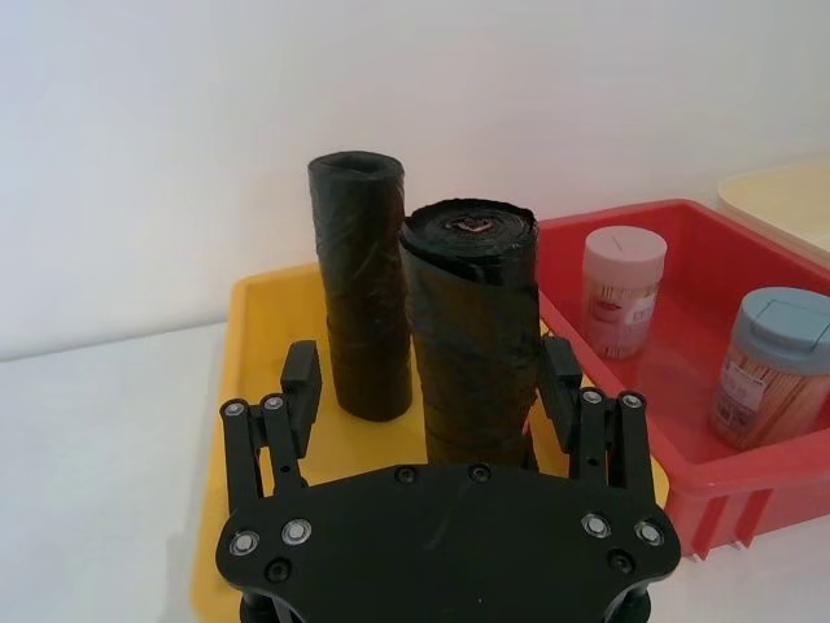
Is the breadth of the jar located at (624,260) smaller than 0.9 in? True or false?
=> false
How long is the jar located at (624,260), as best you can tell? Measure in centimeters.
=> I'd guess 9.5 cm.
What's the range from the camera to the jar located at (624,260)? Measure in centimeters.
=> About 34.1 cm.
